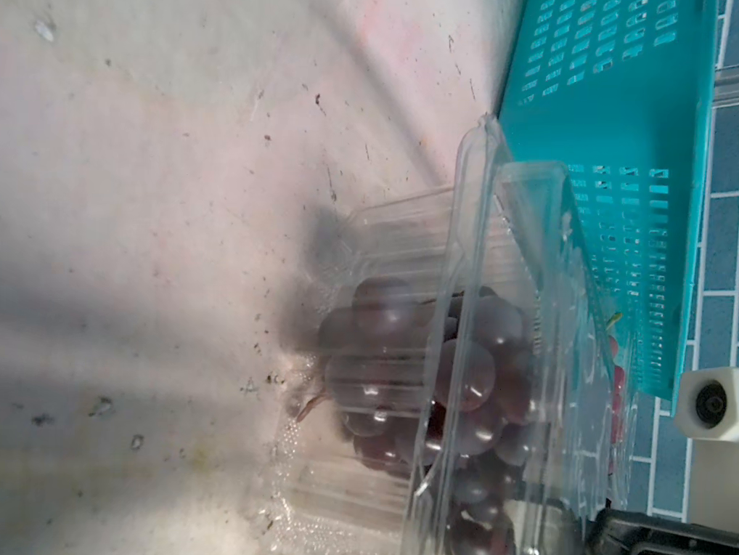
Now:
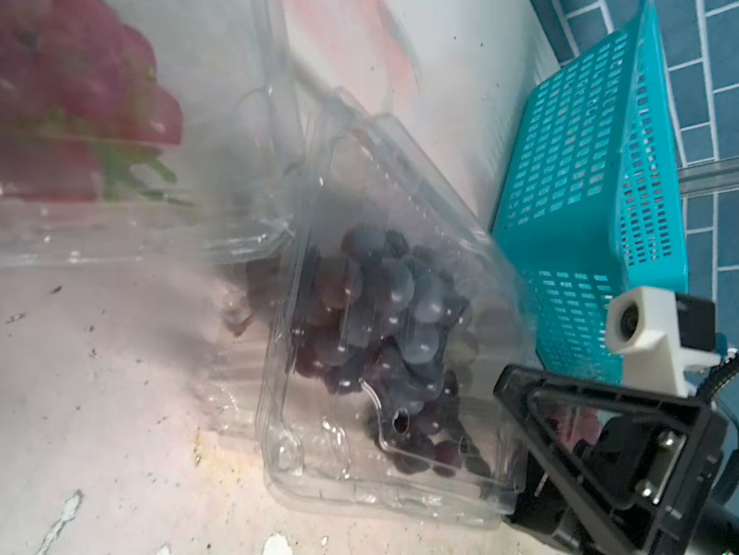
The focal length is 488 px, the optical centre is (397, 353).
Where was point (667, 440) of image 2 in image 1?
moved
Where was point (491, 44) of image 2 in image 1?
out of view
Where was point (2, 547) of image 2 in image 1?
out of view
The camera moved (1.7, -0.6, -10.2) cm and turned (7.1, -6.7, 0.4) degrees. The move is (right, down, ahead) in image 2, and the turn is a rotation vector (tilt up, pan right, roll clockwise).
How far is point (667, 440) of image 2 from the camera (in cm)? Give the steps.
Match in image 1: it moved, so can't triangulate
Estimated depth ≈ 18.3 cm
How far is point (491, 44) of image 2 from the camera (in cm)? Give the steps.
Match in image 1: out of view, so can't triangulate
Estimated depth ≈ 39.8 cm
